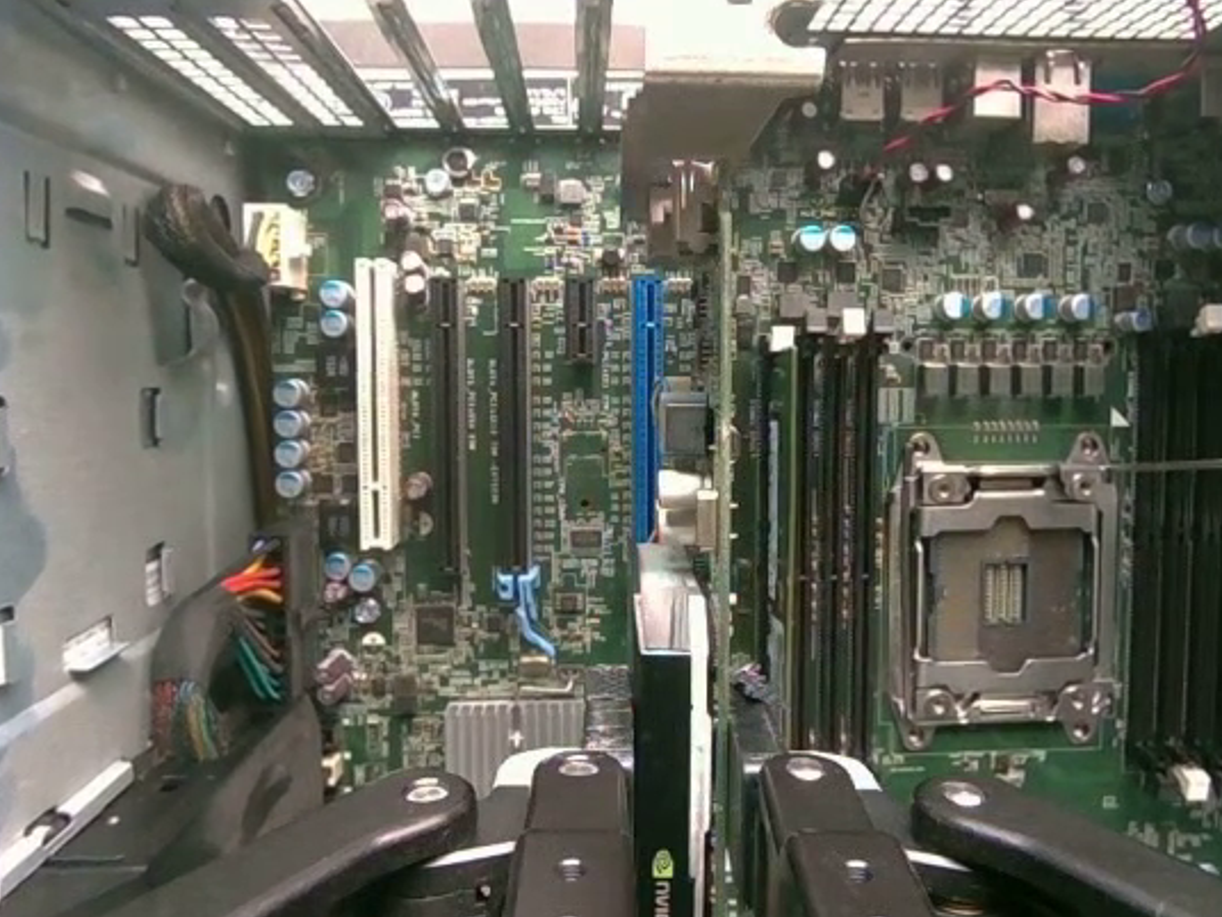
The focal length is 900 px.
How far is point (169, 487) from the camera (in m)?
0.227
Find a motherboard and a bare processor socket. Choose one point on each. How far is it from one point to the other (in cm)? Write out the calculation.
Motherboard: at (523, 455), depth ≈ 27.8 cm
Bare processor socket: at (995, 591), depth ≈ 28.9 cm
Difference across the image ≈ 15.7 cm
Depth difference = 28.9 - 27.8 = 1.1 cm
Total distance = sqrt(difference across the image^2 + depth difference^2) = sqrt(15.7^2 + 1.1^2) = 15.7 cm
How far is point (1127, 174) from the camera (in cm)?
28.6
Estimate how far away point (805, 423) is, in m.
0.281
